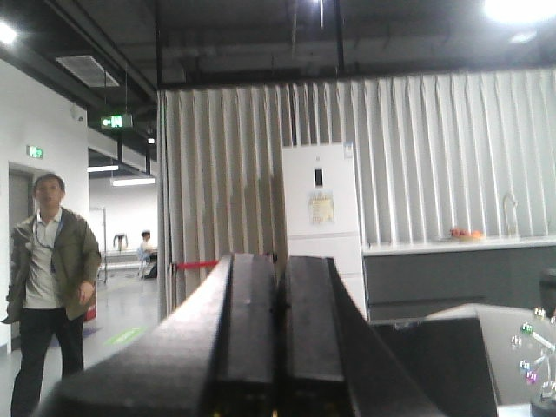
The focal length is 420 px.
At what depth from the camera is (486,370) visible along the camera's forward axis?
33.52 inches

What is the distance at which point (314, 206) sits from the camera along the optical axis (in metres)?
3.535

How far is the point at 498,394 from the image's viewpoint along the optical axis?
3.617ft

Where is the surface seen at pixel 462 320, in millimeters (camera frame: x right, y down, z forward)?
(375, 267, 875)

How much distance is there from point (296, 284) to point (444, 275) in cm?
387.3

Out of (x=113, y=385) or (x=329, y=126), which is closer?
(x=113, y=385)

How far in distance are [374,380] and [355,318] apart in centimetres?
1.7

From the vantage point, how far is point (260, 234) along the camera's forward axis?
433.9 centimetres

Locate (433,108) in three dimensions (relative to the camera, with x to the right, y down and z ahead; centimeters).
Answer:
(157.2, -82.6, 436.5)

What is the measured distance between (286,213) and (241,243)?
98.7cm

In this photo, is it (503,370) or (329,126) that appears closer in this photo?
(503,370)

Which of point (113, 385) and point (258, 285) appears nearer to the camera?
point (113, 385)

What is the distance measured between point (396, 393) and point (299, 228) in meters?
3.483

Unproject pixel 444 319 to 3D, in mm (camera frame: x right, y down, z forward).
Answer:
(338, 266, 877)

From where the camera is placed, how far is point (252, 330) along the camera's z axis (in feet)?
0.274

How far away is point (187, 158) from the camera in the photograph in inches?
174.18

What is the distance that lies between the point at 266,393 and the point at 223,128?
4455 mm

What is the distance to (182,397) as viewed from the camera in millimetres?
65

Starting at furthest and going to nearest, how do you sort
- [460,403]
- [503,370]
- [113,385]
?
[503,370] → [460,403] → [113,385]

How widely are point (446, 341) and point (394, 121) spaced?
3755 millimetres

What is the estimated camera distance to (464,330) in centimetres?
86.9

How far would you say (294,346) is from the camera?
0.259 feet

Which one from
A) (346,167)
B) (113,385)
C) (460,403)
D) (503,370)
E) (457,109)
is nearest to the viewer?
(113,385)
